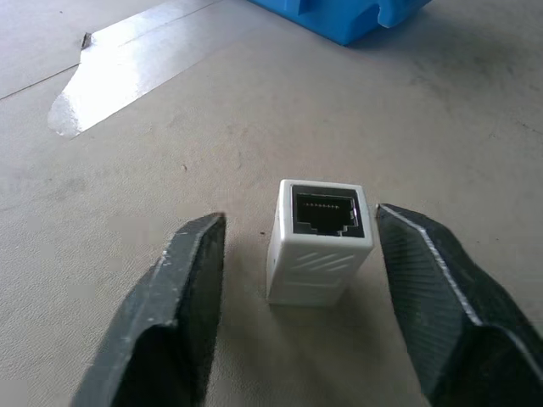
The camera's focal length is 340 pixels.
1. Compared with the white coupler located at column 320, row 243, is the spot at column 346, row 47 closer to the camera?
No
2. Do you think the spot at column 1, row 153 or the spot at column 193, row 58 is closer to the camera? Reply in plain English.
Checking the spot at column 1, row 153 against the spot at column 193, row 58, the one with less depth is the spot at column 1, row 153.
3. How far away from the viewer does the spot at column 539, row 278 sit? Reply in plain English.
The distance between the lens and the spot at column 539, row 278 is 3.8 inches.
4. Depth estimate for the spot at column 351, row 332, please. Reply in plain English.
From where the picture was taken, the spot at column 351, row 332 is about 3.3 inches away.
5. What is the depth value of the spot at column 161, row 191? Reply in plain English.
The spot at column 161, row 191 is at a depth of 4.3 inches.
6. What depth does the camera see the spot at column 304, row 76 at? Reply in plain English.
Seen from the camera, the spot at column 304, row 76 lies at a depth of 6.0 inches.
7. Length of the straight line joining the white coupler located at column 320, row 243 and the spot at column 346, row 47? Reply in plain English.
From the white coupler located at column 320, row 243 to the spot at column 346, row 47 it is 5.2 inches.
